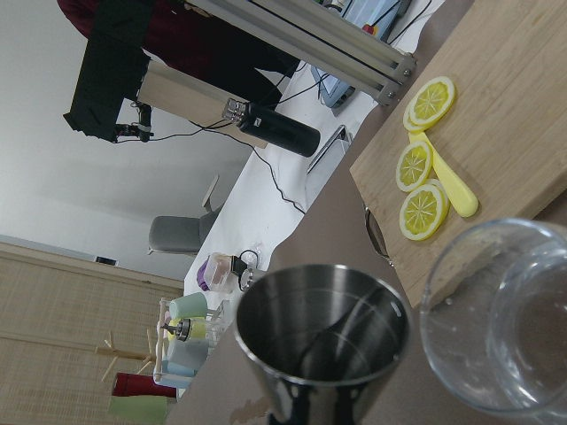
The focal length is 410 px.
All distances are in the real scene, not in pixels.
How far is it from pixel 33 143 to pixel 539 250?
9.327 ft

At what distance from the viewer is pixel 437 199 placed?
1.325 ft

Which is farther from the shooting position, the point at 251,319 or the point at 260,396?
the point at 260,396

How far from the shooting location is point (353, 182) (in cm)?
58.7

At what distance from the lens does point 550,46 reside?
1.140 ft

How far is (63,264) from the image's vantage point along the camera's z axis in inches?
82.37

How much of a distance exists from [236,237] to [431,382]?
0.965 meters

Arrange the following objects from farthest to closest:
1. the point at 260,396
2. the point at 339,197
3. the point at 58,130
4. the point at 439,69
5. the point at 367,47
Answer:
the point at 58,130, the point at 260,396, the point at 339,197, the point at 367,47, the point at 439,69

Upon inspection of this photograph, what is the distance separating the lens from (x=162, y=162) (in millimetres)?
2694

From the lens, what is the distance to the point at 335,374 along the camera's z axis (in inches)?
7.45

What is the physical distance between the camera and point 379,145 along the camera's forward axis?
52.9 cm

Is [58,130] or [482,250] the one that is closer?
[482,250]

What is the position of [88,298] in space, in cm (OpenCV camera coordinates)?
(-96.5, 41.4, 203.0)

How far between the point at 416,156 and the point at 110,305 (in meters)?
1.978

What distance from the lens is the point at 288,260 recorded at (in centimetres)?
68.9

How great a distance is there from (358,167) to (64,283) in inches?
75.83

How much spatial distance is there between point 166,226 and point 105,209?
3.108 ft

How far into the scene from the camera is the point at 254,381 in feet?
2.246

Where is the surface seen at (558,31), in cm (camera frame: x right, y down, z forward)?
(23.2, -15.5, 34.5)

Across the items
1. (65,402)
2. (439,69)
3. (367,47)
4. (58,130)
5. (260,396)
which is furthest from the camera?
(58,130)

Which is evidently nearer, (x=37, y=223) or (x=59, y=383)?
(x=59, y=383)

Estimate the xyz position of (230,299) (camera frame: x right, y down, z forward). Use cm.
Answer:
(-15.2, 24.2, 117.5)

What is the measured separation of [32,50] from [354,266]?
2.389 m
